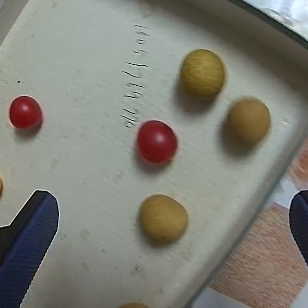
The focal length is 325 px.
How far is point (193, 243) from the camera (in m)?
0.176
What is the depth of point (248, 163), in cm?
17.6
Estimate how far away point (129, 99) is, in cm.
19.0
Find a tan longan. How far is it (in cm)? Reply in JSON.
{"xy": [162, 218], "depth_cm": 15.8}
